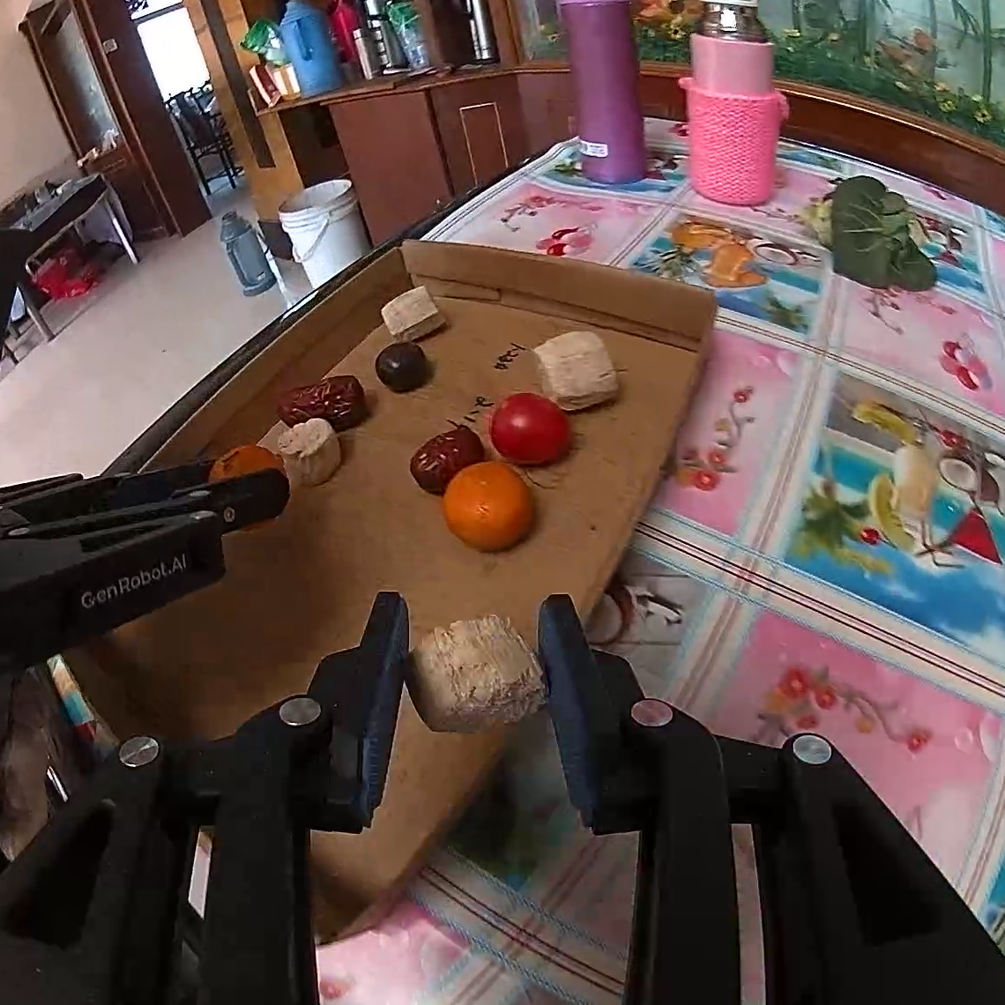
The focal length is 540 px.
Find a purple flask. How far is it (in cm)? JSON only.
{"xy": [610, 35], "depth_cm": 33.0}
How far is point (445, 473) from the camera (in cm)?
22.0
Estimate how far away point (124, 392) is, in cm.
188.7
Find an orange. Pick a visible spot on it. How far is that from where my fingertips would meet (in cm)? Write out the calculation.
Where the fingertips would meet: pixel (472, 616), depth ~ 12.9 cm
Orange: pixel (487, 505), depth ~ 19.4 cm
Ahead = object depth - fingertip depth = 19.4 - 12.9 = 6.5 cm
Right of the fingertips ~ 0.6 cm
Down from the fingertips ~ -2.3 cm
Total distance = sqrt(ahead**2 + right**2 + down**2) = sqrt(6.5**2 + 0.6**2 + (-2.3)**2) = 6.9 cm
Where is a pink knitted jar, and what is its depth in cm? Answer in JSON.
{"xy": [733, 131], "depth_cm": 32.6}
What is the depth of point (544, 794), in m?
0.15
